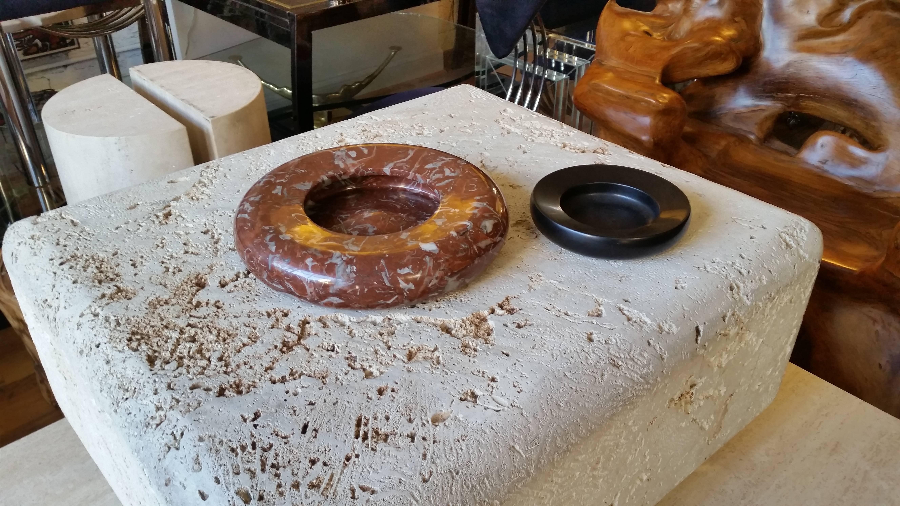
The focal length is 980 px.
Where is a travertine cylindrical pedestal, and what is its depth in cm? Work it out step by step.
Position in the image: (110, 139)
Endpoints: (45, 126), (193, 158)
Apparent size = √((193 - 45)² + (158 - 126)²) = 151 px
Actual size ≈ 22.8 cm
Depth = focal length × actual size / apparent size = 980 × 22.8 / 151 = 148.0 cm
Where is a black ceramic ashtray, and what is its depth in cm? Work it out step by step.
Position in the image: (608, 210)
Endpoints: (531, 202), (688, 217)
Apparent size = √((688 - 531)² + (217 - 202)²) = 158 px
Actual size ≈ 17.7 cm
Depth = focal length × actual size / apparent size = 980 × 17.7 / 158 = 109.8 cm
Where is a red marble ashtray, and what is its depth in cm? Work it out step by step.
Position in the image: (372, 225)
Endpoints: (234, 233), (507, 217)
Apparent size = √((507 - 234)² + (233 - 217)²) = 273 px
Actual size ≈ 28.4 cm
Depth = focal length × actual size / apparent size = 980 × 28.4 / 273 = 101.9 cm
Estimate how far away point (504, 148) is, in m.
1.27
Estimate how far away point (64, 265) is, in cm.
103.0
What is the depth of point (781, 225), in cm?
111.2
